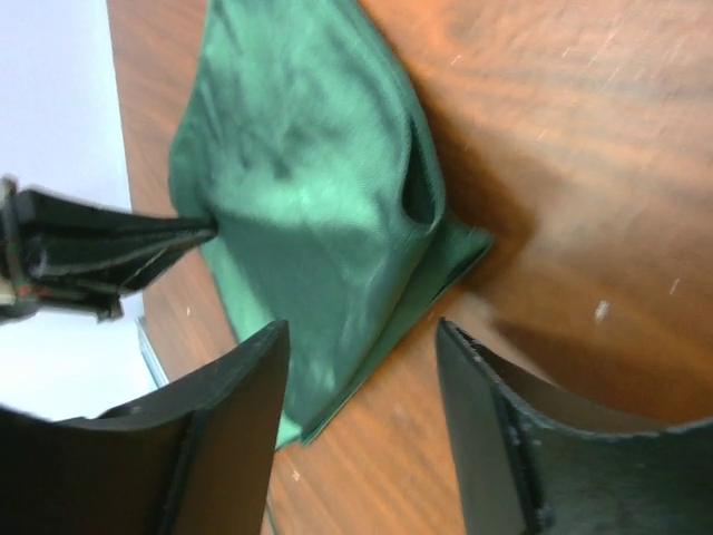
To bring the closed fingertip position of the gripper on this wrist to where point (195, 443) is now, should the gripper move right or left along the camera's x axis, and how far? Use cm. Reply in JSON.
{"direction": "left", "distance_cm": 2.5}

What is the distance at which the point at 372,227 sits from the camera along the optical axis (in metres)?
0.186

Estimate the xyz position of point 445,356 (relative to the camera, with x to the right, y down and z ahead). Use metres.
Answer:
(0.024, 0.025, 0.133)

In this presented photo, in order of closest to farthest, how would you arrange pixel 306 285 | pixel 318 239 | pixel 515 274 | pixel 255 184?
pixel 515 274
pixel 318 239
pixel 306 285
pixel 255 184

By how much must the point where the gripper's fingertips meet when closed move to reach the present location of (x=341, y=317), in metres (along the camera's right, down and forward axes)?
(-0.011, 0.004, 0.075)

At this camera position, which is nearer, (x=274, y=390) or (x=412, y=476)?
(x=274, y=390)

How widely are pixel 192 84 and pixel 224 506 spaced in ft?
1.038

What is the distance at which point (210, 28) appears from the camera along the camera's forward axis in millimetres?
266

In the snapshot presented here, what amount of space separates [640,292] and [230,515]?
109 millimetres

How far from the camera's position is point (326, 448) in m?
0.279

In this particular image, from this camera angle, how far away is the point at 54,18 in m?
0.465

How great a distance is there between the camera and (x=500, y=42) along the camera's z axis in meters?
0.125

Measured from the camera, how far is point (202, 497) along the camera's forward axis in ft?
0.235

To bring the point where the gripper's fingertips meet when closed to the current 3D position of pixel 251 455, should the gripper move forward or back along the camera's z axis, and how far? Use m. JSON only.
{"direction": "back", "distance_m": 0.050}

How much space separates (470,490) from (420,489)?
4.64 inches

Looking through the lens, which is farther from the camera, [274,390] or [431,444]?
[431,444]

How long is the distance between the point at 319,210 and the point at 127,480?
170 mm

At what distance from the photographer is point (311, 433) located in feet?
0.928

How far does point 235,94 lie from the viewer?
0.262m

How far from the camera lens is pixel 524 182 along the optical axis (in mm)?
129

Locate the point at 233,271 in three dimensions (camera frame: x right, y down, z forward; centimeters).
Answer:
(-10.1, -0.2, 33.6)

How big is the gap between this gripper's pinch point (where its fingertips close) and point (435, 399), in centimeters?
5.8

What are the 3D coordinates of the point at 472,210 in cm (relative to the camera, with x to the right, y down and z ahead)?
(3.6, -2.1, 14.6)

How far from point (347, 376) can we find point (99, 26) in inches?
20.25

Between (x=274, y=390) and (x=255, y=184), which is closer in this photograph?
(x=274, y=390)

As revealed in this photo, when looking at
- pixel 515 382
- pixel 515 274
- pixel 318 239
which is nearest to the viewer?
pixel 515 382
